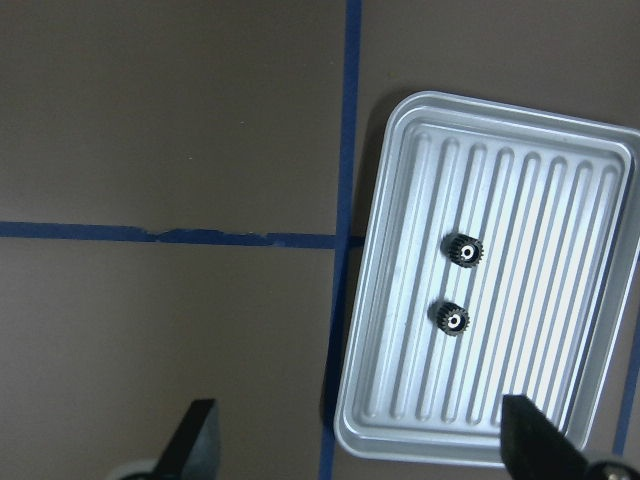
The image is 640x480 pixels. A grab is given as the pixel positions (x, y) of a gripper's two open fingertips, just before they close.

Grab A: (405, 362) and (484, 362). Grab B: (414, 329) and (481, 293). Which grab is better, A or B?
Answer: B

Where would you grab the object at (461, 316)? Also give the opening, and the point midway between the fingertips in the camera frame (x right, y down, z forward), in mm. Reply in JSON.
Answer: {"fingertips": [[429, 339], [471, 294]], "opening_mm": 44, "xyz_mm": [92, 56, 334]}

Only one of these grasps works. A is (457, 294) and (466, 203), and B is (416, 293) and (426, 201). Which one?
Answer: A

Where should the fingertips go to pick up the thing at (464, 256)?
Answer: [[449, 277], [477, 222]]

